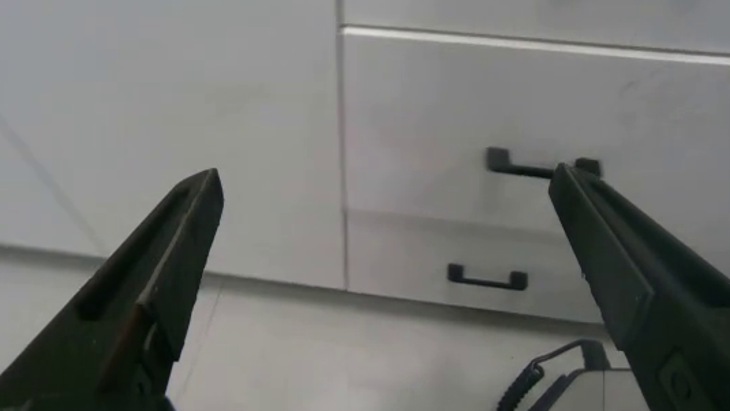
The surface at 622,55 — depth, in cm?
32.7
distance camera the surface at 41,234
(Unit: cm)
65.8
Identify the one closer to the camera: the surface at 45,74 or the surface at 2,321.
surface at 45,74
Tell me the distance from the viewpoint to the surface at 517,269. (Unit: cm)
59.0
